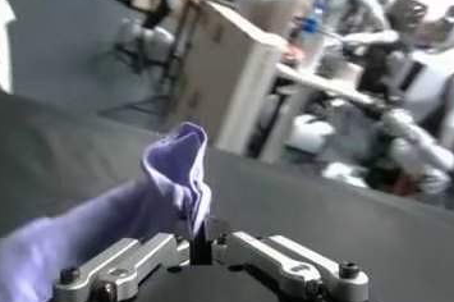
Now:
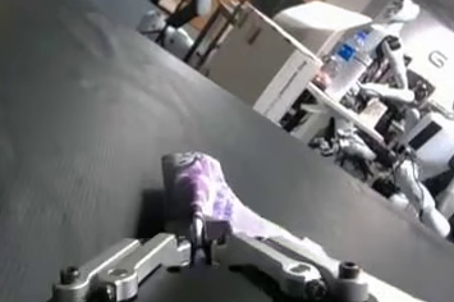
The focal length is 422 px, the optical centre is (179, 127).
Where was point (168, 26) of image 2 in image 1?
[144, 29]
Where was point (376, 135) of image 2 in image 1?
[359, 96]
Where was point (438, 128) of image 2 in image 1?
[422, 66]
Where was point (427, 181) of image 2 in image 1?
[424, 118]
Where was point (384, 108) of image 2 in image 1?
[358, 69]
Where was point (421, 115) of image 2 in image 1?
[404, 56]
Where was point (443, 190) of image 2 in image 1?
[440, 123]
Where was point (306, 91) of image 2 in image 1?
[278, 77]
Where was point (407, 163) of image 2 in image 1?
[397, 111]
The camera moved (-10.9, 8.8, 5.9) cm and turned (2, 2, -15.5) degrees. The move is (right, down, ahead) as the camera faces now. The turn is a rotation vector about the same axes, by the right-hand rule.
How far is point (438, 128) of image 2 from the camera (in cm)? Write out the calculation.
Same point in image 1: (422, 66)
Lens distortion: small
Corrected for the turn = (422, 66) rotated by (-2, -2, 15.5) degrees = (408, 145)
Parallax in x = 408 - 438 = -30 px
Pixels from centre = 408 - 179 = 229 px
Depth = (focal length × move right - pixels from centre × move ahead) / parallax = (422 × (-10.9) - 229 × 5.9) / (-30) = (-4599.8 - 1351.1) / (-30) = -5950.9 / (-30) = 198.4 cm
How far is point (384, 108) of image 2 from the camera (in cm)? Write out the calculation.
Same point in image 1: (358, 69)
Lens distortion: small
Corrected for the turn = (358, 69) rotated by (-2, -2, 15.5) degrees = (347, 132)
Parallax in x = 347 - 384 = -37 px
Pixels from centre = 347 - 179 = 168 px
Depth = (focal length × move right - pixels from centre × move ahead) / parallax = (422 × (-10.9) - 168 × 5.9) / (-37) = (-4599.8 - 991.2) / (-37) = -5591 / (-37) = 151.1 cm
